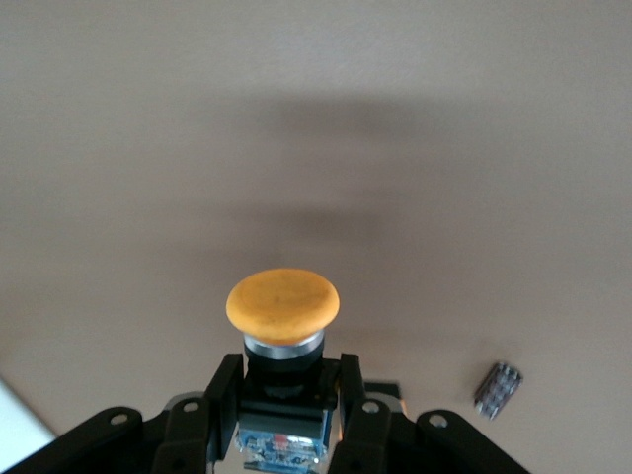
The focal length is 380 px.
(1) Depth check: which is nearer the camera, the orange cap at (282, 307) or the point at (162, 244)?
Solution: The orange cap at (282, 307) is in front.
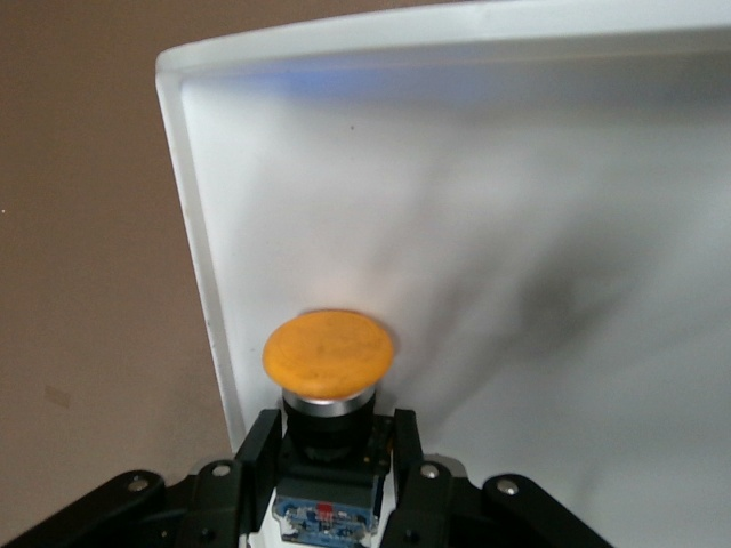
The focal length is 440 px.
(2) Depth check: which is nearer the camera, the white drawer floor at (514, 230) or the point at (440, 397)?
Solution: The white drawer floor at (514, 230) is in front.
